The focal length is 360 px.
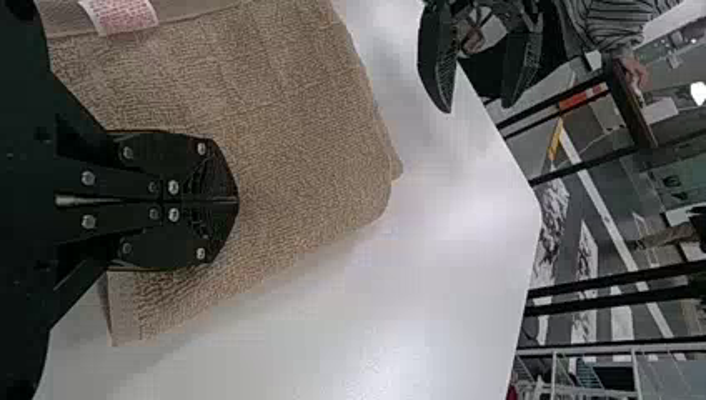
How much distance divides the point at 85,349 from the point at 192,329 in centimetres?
4.4

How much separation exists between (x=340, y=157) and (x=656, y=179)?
1080.2 centimetres

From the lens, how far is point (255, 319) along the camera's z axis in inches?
8.19

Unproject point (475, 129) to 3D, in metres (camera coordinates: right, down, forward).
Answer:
(0.171, -0.101, 0.528)

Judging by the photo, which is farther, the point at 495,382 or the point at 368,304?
the point at 495,382

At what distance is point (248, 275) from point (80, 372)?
8.1cm

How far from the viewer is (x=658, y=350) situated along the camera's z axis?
4.275 feet

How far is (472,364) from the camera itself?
1.096 feet

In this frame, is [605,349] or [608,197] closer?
[605,349]

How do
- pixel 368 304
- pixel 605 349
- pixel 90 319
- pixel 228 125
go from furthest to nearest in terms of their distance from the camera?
1. pixel 605 349
2. pixel 368 304
3. pixel 228 125
4. pixel 90 319

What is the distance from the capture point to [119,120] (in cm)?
18.0

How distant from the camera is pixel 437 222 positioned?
37.5cm

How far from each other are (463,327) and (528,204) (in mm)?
310

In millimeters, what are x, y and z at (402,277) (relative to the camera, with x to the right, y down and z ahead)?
(37, 67, 308)

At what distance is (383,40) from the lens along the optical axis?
423 millimetres

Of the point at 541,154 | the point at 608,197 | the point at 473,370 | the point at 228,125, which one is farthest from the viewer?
the point at 608,197

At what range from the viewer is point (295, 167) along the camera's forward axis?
0.795ft

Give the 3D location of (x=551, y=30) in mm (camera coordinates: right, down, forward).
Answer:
(851, -737, 1577)

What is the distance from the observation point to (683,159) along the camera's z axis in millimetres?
8091

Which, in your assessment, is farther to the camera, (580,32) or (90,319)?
(580,32)

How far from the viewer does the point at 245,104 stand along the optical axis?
0.748ft

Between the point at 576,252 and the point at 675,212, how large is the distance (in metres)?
7.23

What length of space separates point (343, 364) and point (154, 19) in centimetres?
23.9
